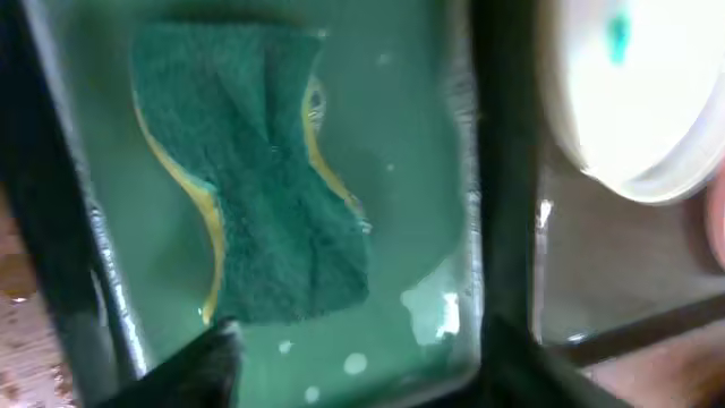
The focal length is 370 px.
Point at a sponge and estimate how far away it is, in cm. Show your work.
Pixel: (255, 194)
Edges: (213, 24), (295, 320)
Size in the image = sqrt((295 - 213)**2 + (320 - 24)**2) = 307 px
Actual size ~ 12.0 cm
Distance from the camera = focal length * actual size / size in the image = 370 * 12.0 / 307 = 14.5 cm
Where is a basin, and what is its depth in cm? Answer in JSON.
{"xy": [435, 204], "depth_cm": 19.4}
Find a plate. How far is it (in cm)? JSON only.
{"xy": [633, 92], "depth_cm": 22.7}
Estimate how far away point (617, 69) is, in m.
0.218
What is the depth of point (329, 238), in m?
0.156
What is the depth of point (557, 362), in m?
0.068
